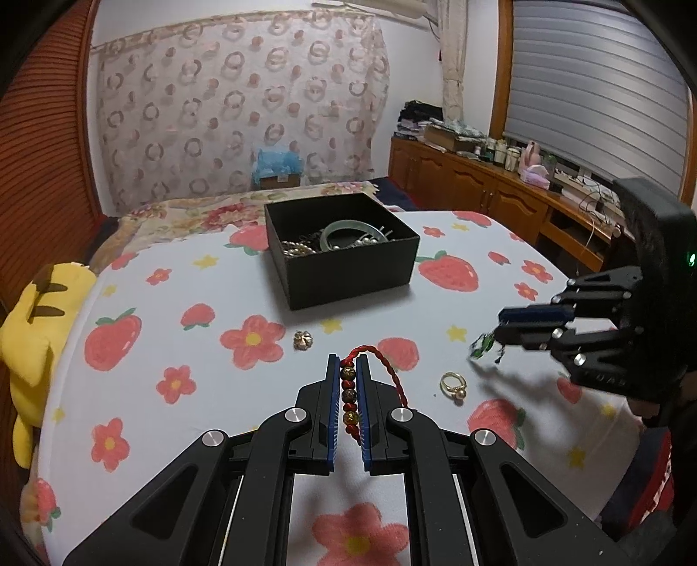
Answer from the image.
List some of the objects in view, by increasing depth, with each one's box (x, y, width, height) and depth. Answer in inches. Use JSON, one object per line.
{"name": "gold ring", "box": [440, 372, 27, 29], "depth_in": 7.0}
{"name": "black box", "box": [265, 193, 155, 117], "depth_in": 9.0}
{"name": "wooden cabinet", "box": [486, 182, 62, 63], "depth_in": 44.4}
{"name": "wooden cabinet", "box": [442, 163, 53, 50], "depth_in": 58.0}
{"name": "cardboard box", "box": [424, 125, 53, 27], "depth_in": 58.2}
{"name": "wooden cabinet", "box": [408, 152, 39, 57], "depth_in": 69.9}
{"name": "cardboard box", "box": [259, 174, 42, 16], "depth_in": 70.9}
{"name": "blue plastic bag", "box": [252, 149, 50, 36], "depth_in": 71.2}
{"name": "wooden cabinet", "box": [388, 142, 25, 49], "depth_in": 80.9}

